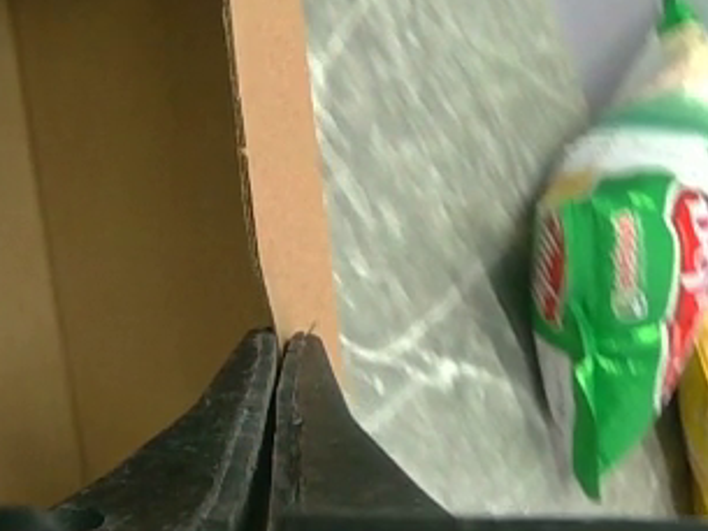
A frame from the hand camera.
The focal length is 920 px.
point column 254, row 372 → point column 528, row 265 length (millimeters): 412
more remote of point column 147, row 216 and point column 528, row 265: point column 528, row 265
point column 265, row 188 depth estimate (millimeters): 150
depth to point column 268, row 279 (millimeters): 147
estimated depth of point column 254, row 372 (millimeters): 121
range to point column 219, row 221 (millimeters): 189
